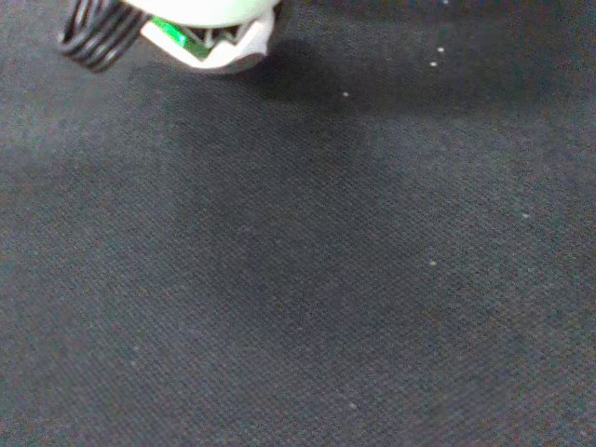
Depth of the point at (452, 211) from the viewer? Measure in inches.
~3.9 inches.
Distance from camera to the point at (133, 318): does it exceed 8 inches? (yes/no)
No.
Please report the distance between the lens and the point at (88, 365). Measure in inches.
~3.7 inches.
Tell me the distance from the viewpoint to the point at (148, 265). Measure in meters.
~0.102 meters.
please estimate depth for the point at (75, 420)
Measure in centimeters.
~9.0 centimeters.
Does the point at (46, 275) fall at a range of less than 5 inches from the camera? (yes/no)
Yes.
